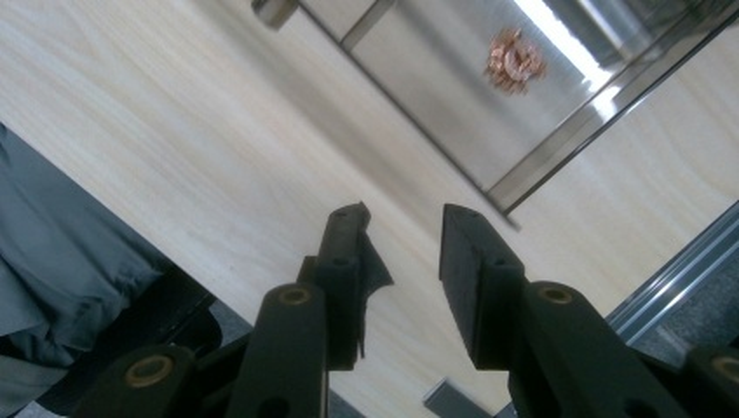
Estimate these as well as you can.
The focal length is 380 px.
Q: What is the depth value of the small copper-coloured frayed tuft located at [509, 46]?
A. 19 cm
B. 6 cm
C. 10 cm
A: A
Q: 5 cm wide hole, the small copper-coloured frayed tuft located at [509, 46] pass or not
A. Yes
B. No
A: A
